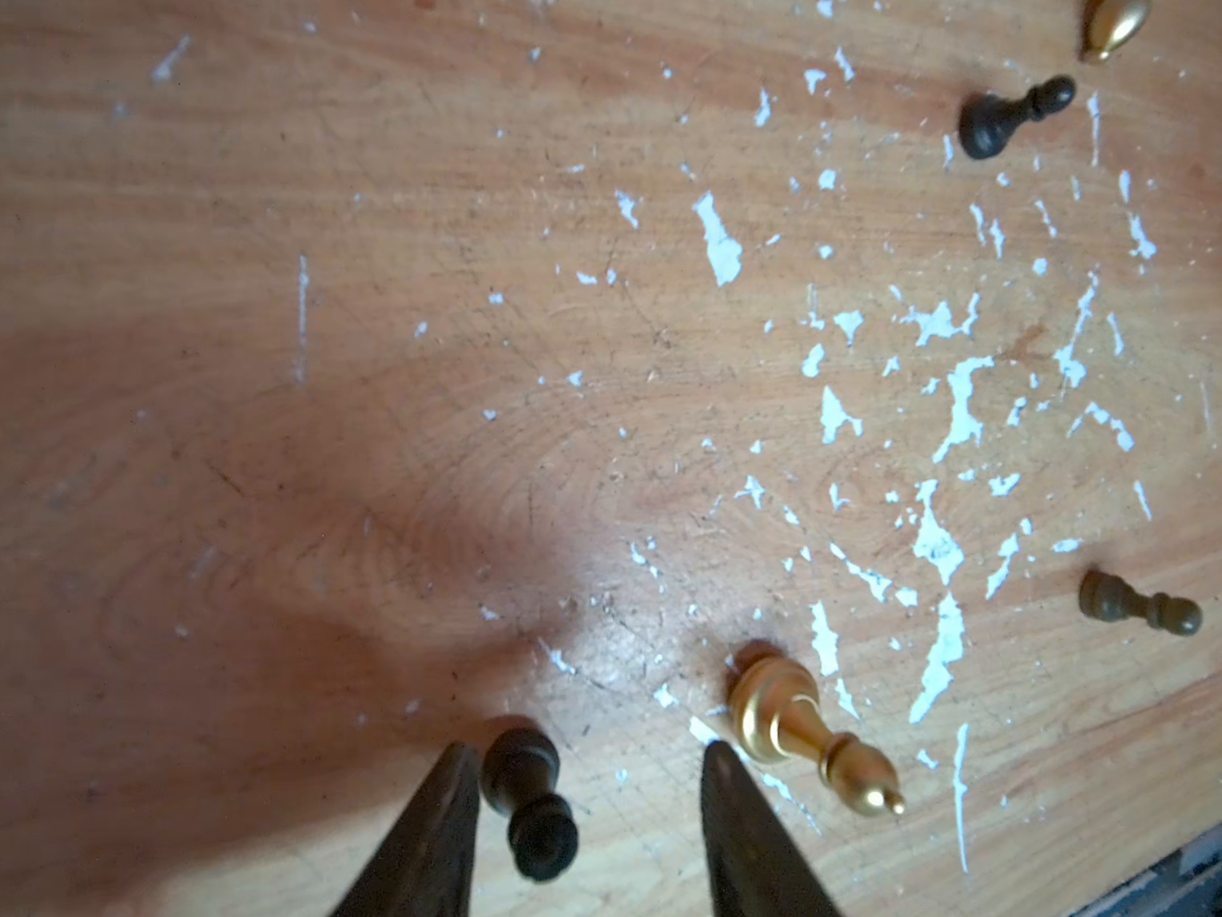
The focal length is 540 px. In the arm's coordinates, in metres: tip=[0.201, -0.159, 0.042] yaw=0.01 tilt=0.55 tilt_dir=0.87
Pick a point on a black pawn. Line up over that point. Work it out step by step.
Black pawn: at (527, 802)
Spot straight below the gripper: (541, 696)
Gap right in the picture ≈ -0.007 m
Gap up in the picture ≈ -0.012 m
Picture right, in the arm's axes = (cos(yaw), sin(yaw)) = (cos(0.01), sin(0.01)) = (1.000, 0.010)
Picture up, in the arm's axes = (-sin(yaw), cos(yaw)) = (-0.010, 1.000)
Move = gap right × picture right + gap up × picture up = -0.007 × (1.000, 0.010) + (-0.012) × (-0.010, 1.000) = (-0.007, -0.012) m
Goal = tip + move = (0.201, -0.159) + (-0.007, -0.012) = (0.194, -0.171) m
Length of the move = √((-0.007)² + (-0.012)²) = 0.014 m
Lined up already (within 0.02 m)? 0.014 < 0.02, so yes
